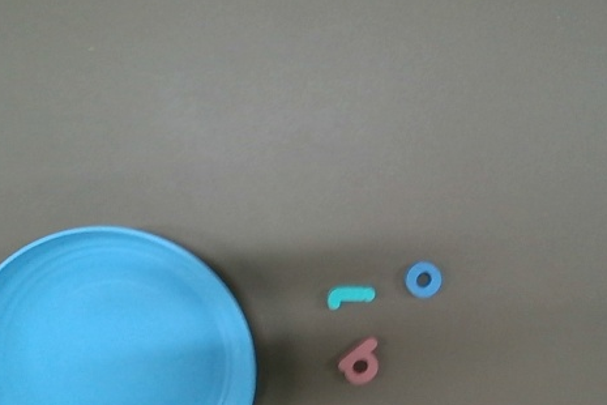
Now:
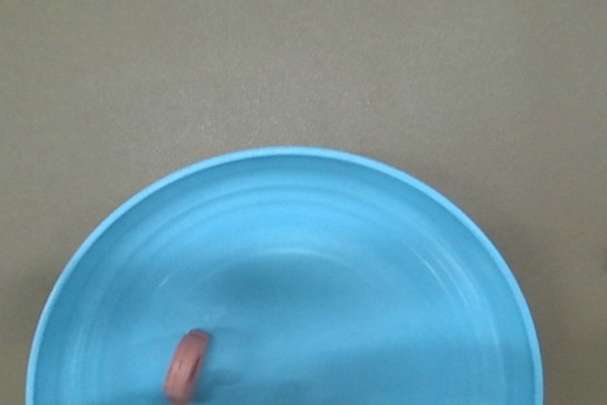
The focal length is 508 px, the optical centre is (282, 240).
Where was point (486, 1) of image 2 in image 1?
[240, 145]
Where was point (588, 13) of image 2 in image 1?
[302, 153]
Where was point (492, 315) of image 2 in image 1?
[232, 333]
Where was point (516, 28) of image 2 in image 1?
[258, 161]
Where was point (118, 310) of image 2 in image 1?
[14, 322]
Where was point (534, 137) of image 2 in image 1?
[270, 226]
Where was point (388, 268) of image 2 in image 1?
[176, 302]
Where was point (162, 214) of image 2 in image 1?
[39, 268]
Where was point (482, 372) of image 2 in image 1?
[230, 366]
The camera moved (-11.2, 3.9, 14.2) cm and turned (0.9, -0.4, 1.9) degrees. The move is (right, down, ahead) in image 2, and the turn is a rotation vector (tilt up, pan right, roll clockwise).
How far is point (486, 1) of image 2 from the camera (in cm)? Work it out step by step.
In image 1: (240, 145)
Lens distortion: small
Corrected for the turn = (240, 145) rotated by (-0.9, 0.4, -1.9) degrees = (241, 155)
Shift in x = 241 - 486 = -245 px
Pixels from centre = 241 - 282 = -41 px
Depth = (focal length × move right - pixels from centre × move ahead) / shift = (508 × (-11.2) - (-41) × 14.2) / (-245) = (-5689.6 - (-582.2)) / (-245) = -5107.4 / (-245) = 20.8 cm
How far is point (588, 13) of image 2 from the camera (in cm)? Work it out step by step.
In image 1: (302, 153)
Lens distortion: small
Corrected for the turn = (302, 153) rotated by (-0.9, 0.4, -1.9) degrees = (303, 160)
Shift in x = 303 - 588 = -285 px
Pixels from centre = 303 - 282 = 21 px
Depth = (focal length × move right - pixels from centre × move ahead) / shift = (508 × (-11.2) - 21 × 14.2) / (-285) = (-5689.6 - 298.2) / (-285) = -5987.8 / (-285) = 21.0 cm
